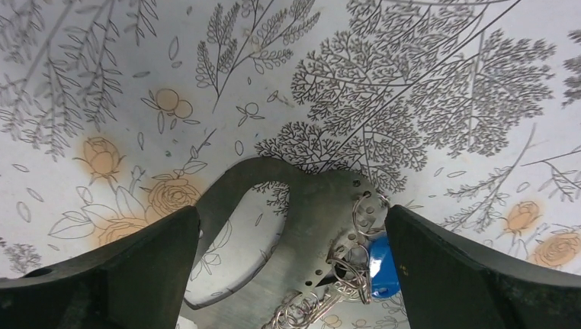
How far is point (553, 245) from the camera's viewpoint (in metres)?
0.188

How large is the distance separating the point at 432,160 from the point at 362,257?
6.8cm

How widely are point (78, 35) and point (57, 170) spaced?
0.066 meters

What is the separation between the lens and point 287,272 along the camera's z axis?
0.190 metres

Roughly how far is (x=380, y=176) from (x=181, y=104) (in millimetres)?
100

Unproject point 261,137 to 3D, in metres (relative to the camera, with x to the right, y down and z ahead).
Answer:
(-0.013, -0.013, 0.153)

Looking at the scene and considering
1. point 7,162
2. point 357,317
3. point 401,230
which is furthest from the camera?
point 357,317

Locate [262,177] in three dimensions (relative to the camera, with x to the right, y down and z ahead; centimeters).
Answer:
(-1.4, 0.6, 16.2)

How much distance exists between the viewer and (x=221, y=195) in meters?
0.166

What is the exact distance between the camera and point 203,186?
164mm

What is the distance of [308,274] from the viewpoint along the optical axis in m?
0.191

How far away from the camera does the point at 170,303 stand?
0.115 meters

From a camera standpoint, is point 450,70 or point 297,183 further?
point 297,183

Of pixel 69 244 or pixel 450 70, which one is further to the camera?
pixel 69 244

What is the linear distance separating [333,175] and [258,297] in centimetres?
9.3

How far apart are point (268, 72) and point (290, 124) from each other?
24mm

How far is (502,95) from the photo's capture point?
5.79 inches

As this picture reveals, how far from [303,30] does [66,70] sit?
0.099m

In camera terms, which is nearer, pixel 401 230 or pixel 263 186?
pixel 401 230

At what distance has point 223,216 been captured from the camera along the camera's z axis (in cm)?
17.2

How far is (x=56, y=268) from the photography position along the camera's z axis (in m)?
0.080

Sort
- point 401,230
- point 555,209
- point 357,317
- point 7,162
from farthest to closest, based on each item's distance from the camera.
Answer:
1. point 357,317
2. point 555,209
3. point 7,162
4. point 401,230

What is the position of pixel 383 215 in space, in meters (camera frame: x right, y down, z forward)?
(0.049, 0.027, 0.173)
